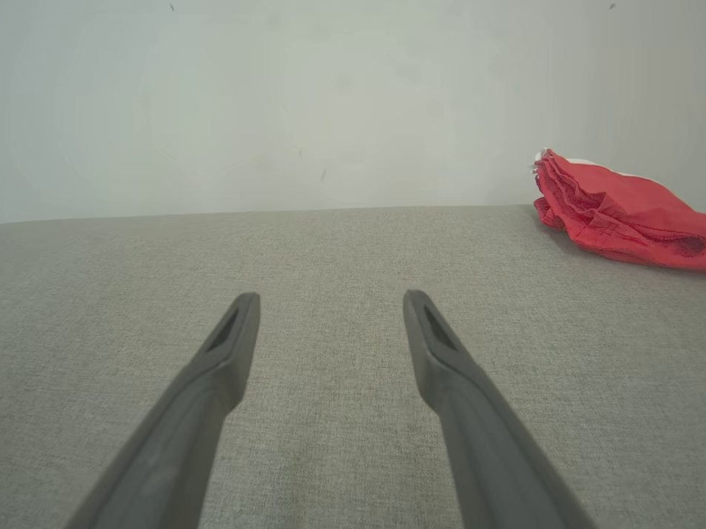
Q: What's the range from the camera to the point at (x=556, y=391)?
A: approx. 18.7 centimetres
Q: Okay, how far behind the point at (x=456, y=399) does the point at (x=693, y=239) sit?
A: approx. 19.7 centimetres
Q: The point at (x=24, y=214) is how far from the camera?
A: approx. 67.0 centimetres
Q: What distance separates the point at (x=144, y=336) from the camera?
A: approx. 23.8 centimetres
